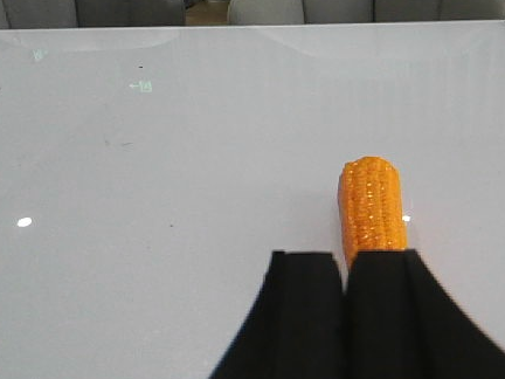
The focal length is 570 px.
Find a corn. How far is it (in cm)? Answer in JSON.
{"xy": [368, 181], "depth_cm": 40.1}
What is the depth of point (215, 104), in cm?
63.8
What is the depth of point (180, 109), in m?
0.628
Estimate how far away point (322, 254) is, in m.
0.119
